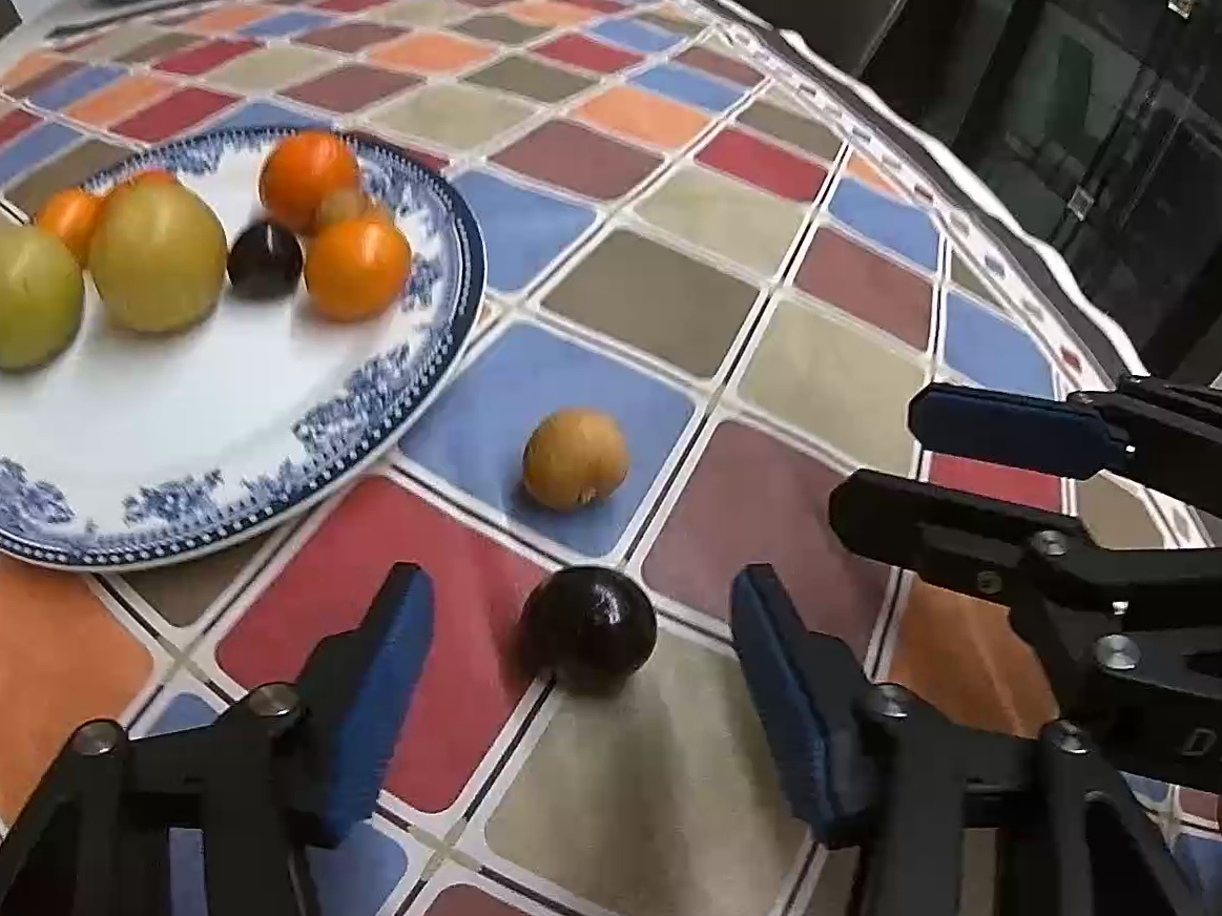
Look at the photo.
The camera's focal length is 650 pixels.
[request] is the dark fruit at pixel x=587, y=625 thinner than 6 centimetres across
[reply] Yes
